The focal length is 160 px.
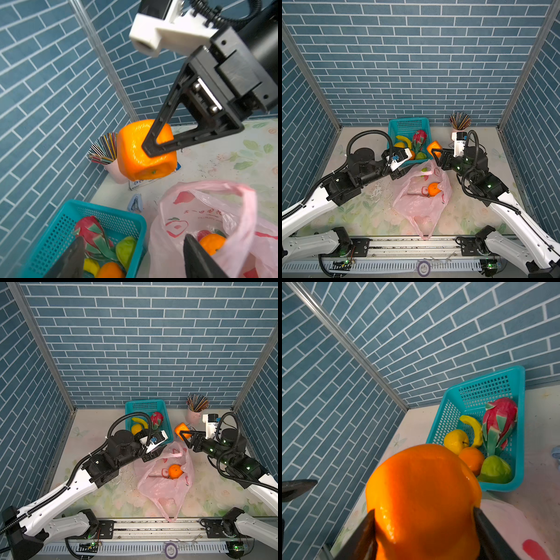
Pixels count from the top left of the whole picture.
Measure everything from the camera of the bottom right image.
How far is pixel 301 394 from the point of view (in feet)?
2.088

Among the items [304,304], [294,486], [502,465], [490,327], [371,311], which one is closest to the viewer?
[294,486]

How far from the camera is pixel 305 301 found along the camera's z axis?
2.177 feet

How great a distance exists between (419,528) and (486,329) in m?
0.544

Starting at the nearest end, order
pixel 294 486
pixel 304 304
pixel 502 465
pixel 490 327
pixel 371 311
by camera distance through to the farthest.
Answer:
1. pixel 294 486
2. pixel 502 465
3. pixel 490 327
4. pixel 371 311
5. pixel 304 304

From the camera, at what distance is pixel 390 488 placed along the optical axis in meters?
0.077

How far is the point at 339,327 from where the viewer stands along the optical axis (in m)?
0.735

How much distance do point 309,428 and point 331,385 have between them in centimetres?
20.2

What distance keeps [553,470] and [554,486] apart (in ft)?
0.114

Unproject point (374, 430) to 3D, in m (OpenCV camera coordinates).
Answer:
(-0.253, 0.050, 0.857)

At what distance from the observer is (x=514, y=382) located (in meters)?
0.482

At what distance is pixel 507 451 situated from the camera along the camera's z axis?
417mm

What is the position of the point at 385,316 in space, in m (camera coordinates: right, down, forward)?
(-0.129, -0.357, 0.593)

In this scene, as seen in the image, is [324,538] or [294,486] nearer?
[294,486]

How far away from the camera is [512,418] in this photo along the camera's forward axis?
0.400 meters

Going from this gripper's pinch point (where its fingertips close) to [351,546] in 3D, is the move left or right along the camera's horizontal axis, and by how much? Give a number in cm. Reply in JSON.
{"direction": "left", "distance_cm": 2.6}

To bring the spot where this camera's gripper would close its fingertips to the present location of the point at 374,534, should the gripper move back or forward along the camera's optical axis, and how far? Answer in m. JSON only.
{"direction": "back", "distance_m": 0.020}

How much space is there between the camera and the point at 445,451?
9.4 centimetres

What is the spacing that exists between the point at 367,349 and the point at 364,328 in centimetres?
9.8

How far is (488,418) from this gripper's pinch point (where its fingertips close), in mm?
391

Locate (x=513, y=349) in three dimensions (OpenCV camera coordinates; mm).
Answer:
(285, -203, 485)

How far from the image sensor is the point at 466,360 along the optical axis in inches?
22.95

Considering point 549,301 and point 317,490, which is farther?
point 317,490

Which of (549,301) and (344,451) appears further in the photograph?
(344,451)

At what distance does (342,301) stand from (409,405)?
559 millimetres

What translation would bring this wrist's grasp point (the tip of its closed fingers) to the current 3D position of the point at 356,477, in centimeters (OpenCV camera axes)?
(-32.0, 21.3, 67.9)

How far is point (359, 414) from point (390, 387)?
238mm
